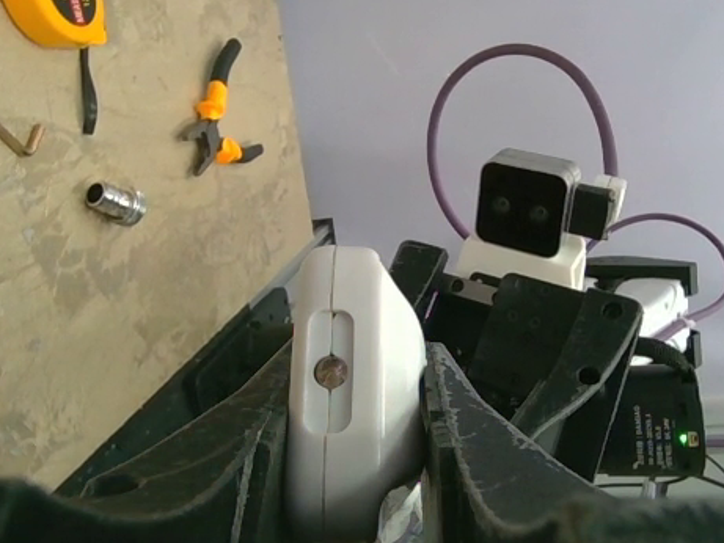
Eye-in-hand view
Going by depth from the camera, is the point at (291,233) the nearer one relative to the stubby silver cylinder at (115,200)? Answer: no
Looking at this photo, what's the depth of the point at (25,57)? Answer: 34.1cm
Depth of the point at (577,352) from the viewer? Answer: 24.8cm
